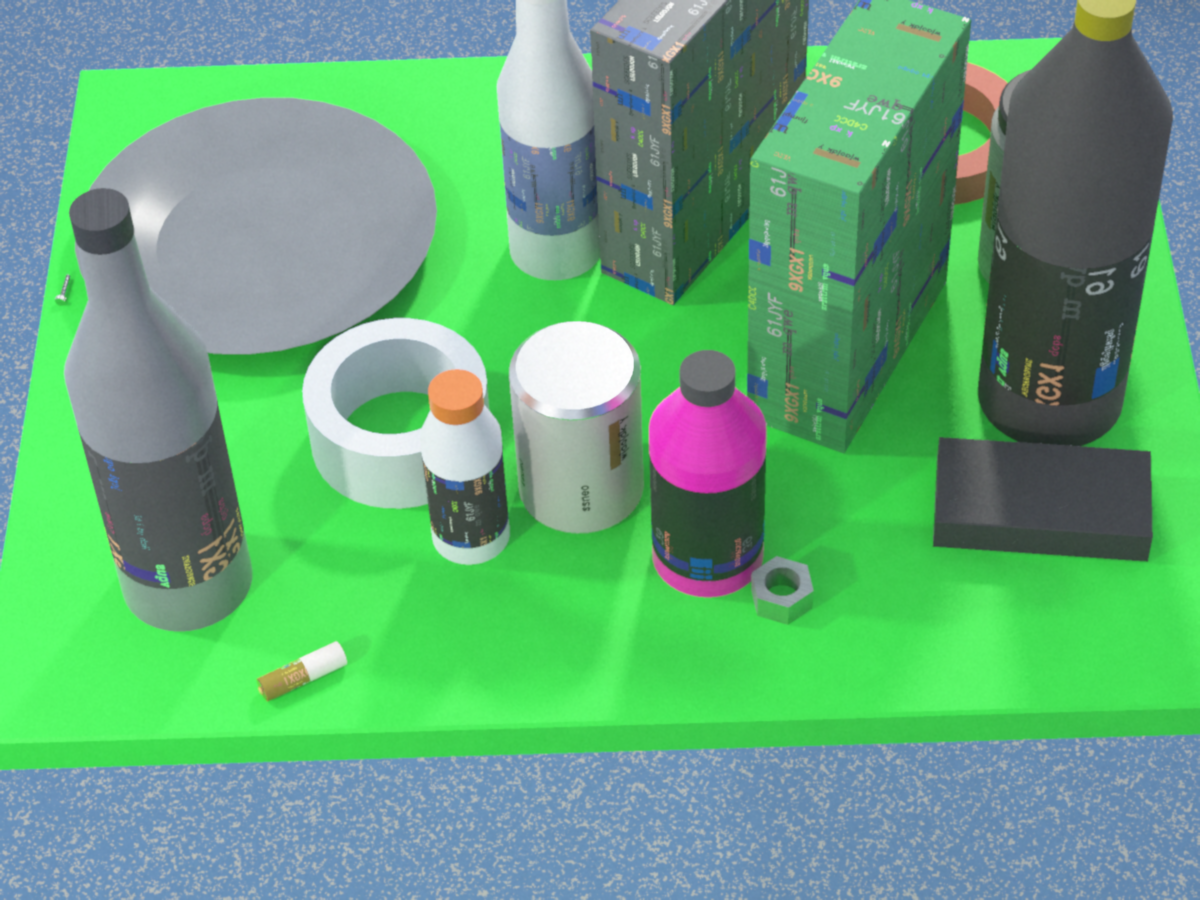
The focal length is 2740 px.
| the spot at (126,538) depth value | 1.5 m |
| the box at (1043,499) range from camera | 1.6 m |
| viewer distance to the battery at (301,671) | 1.5 m |
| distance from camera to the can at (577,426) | 1.5 m |
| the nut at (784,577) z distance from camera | 1.6 m |
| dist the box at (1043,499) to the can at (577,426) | 0.3 m |
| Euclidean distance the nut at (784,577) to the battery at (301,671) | 0.3 m |
